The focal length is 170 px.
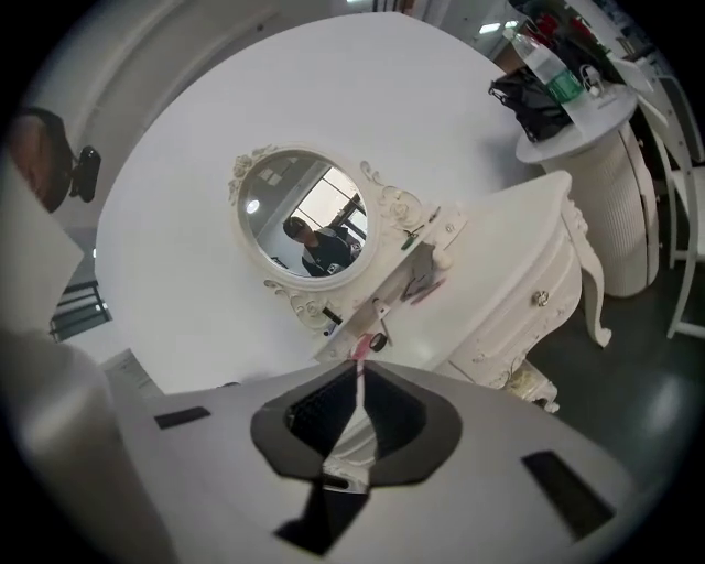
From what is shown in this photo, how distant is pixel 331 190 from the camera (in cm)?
59.5

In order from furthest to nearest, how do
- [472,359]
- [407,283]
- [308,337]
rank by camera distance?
[308,337]
[407,283]
[472,359]

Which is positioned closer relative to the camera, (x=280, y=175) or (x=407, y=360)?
(x=407, y=360)

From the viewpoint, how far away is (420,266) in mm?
482

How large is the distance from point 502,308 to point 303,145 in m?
0.796

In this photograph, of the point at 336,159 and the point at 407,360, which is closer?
the point at 407,360

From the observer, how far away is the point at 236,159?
53.5cm

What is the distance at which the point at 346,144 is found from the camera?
0.539m

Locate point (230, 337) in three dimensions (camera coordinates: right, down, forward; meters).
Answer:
(-0.609, 0.283, 0.680)

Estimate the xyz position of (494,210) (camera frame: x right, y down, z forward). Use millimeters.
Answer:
(389, -194, 371)

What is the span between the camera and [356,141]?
53.7 cm

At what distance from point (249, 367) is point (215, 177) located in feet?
3.041

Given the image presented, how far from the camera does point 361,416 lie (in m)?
0.278

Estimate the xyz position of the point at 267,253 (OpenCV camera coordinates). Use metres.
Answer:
(-0.360, -0.105, 0.629)

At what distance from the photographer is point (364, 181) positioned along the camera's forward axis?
563mm

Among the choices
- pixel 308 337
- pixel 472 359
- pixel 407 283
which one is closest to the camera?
pixel 472 359

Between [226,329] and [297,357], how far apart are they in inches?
15.07

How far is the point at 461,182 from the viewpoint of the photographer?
55.8 centimetres

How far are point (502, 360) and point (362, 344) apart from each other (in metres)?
0.341

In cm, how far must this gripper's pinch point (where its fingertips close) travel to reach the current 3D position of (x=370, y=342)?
35.1

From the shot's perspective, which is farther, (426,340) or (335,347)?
(335,347)

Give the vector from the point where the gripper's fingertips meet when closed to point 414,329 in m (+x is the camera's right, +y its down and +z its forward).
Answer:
(0.137, 0.057, 0.240)

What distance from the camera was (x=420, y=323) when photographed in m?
0.346

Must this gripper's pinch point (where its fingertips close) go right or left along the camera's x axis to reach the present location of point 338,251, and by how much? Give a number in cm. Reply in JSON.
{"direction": "left", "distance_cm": 5.8}

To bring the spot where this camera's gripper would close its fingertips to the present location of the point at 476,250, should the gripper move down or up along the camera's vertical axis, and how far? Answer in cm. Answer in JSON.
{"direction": "up", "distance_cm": 12.2}

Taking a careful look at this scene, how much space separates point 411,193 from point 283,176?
51.0cm

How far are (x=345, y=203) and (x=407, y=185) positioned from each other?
0.797 feet
